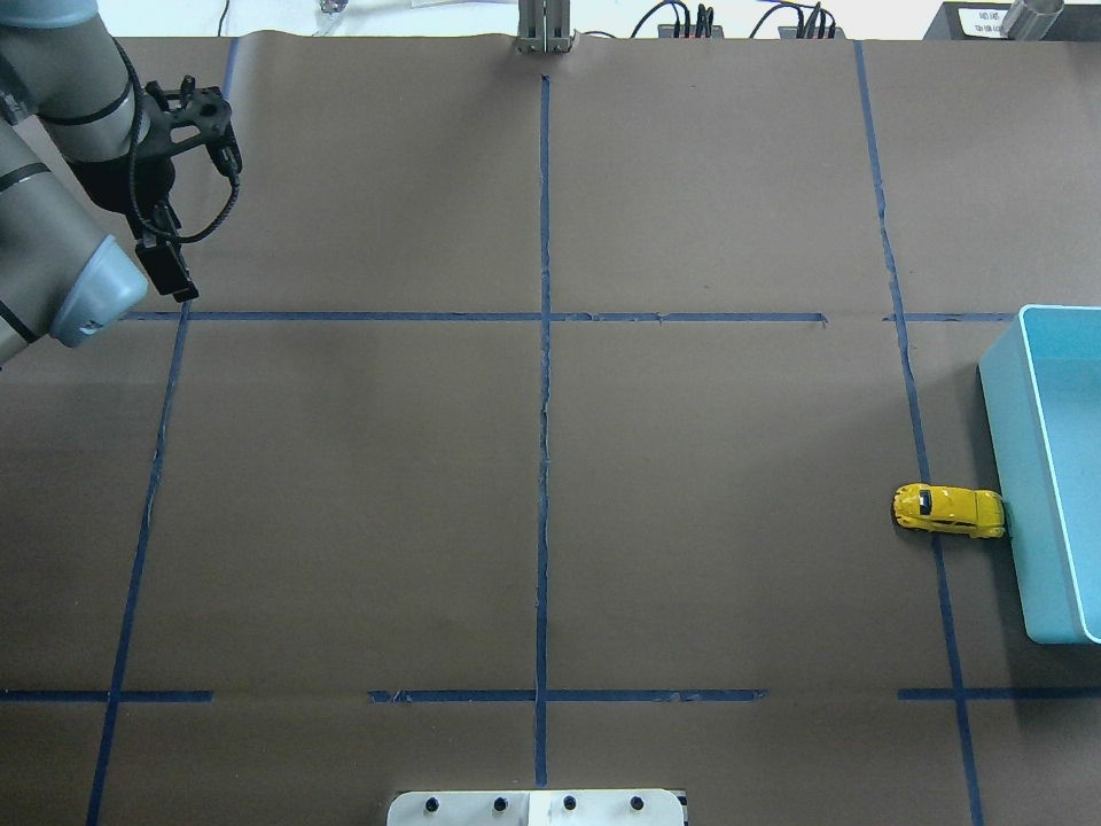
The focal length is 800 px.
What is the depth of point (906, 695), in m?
0.759
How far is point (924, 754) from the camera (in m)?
0.740
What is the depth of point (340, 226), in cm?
93.6
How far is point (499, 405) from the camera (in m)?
0.858
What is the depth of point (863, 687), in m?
0.762
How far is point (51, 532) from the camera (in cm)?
80.4
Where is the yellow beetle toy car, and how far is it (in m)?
(928, 507), 0.791 m
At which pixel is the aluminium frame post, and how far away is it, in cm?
(543, 25), 99.0 cm
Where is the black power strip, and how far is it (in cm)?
(824, 25), 112.8 cm
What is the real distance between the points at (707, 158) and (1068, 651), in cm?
65.5
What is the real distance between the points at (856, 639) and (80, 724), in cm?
73.5
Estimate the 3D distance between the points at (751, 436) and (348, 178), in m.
0.564
